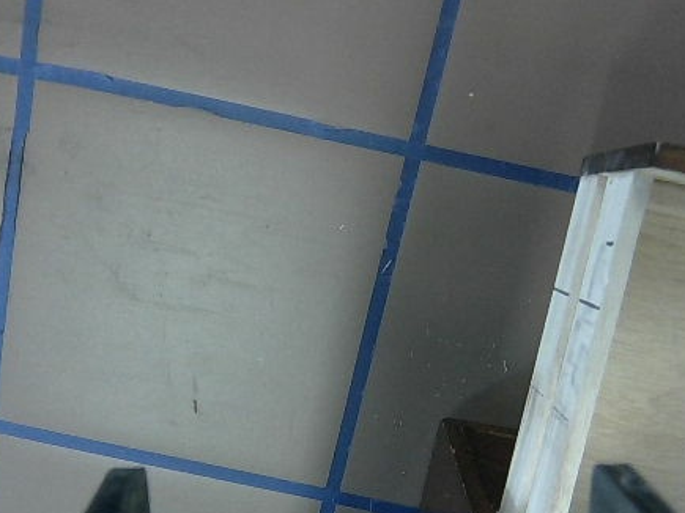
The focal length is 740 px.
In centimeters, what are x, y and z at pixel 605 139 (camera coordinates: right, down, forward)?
(15.5, -6.9, 44.5)

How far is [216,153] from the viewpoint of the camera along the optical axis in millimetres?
445

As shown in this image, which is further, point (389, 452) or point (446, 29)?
point (389, 452)

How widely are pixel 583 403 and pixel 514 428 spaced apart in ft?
0.60

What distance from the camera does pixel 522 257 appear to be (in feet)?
1.50

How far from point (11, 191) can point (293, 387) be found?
0.21 meters

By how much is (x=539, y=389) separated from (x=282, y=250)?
18.0cm

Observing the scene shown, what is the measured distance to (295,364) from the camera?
469 mm

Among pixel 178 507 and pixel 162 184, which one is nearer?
pixel 162 184

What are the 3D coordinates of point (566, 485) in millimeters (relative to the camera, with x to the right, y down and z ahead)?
(93, 95, 304)

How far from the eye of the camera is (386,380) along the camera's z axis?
0.47m

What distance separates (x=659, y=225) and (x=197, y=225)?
258 mm

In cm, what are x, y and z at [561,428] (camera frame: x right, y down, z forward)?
(9.3, 7.3, 31.2)

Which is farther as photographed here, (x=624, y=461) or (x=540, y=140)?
(x=540, y=140)

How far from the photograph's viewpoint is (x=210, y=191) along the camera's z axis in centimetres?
44.9

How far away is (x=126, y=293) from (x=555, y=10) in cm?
30.6

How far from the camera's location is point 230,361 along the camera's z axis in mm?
468

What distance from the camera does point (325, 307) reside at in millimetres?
462

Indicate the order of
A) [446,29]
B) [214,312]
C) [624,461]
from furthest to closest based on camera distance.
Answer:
[214,312] → [446,29] → [624,461]

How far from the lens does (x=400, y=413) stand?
1.556ft

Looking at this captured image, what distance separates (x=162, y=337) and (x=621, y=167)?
11.50 inches

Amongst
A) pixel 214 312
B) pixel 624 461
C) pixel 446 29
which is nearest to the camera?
pixel 624 461

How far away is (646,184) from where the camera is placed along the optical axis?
285 mm
